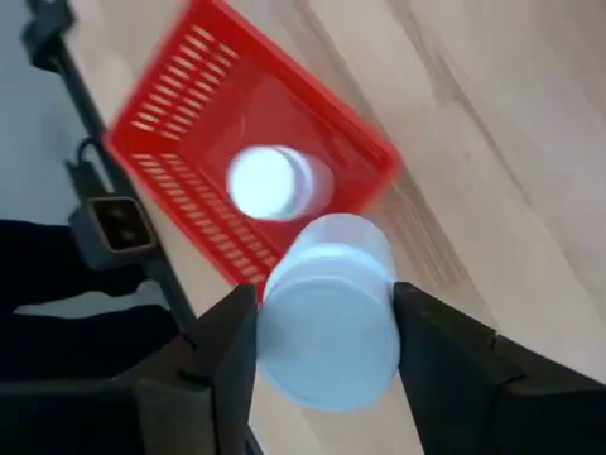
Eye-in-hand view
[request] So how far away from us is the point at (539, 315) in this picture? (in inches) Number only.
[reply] 9.2
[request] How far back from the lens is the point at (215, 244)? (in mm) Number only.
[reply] 244
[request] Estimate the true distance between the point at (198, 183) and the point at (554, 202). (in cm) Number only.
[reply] 21.6
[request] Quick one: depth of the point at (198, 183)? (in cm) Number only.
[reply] 28.1
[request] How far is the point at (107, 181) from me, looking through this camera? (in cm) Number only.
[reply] 32.4
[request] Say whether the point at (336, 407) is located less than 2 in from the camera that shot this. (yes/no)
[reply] No.
